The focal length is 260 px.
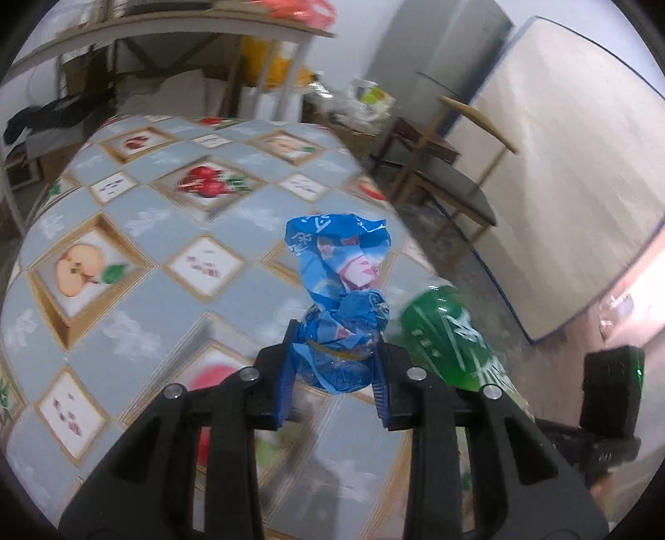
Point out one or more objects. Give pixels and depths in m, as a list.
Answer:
- fruit-print tablecloth [124,232]: 0.211 m
- crumpled blue wrapper [341,298]: 0.120 m

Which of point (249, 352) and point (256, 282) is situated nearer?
point (249, 352)

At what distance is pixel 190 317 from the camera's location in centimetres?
19.3

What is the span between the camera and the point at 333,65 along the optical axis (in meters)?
1.54

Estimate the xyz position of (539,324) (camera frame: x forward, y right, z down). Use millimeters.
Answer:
(1073, 1169, 343)

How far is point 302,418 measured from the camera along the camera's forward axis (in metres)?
0.17

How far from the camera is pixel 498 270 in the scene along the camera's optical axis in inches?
51.71

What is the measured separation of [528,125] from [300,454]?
1.77 m

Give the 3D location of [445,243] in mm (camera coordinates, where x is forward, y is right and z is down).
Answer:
(1382, 645, -123)

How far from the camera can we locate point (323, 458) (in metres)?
0.16

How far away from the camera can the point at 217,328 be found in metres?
0.20

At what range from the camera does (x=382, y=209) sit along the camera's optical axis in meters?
0.41

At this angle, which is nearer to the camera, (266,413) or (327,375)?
(266,413)

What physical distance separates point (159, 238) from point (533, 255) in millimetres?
1576

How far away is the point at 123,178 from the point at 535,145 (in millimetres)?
1753

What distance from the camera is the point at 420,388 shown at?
7.3 centimetres

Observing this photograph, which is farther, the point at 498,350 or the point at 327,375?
the point at 498,350

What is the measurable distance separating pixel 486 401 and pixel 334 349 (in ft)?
0.22
